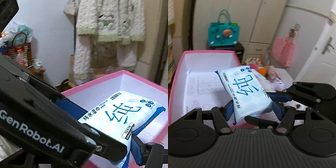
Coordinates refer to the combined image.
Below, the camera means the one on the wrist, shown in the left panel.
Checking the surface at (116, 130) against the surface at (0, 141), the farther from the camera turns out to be the surface at (0, 141).
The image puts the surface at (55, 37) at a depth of 1.42 m.
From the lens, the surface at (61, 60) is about 1.57 m away.
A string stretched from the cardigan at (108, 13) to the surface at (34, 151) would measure 0.95 m.
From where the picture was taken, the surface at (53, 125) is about 0.07 m away.
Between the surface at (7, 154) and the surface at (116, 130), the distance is 0.65 m.
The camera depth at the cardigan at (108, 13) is 0.86 m.
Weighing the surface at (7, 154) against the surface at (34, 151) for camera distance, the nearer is the surface at (34, 151).
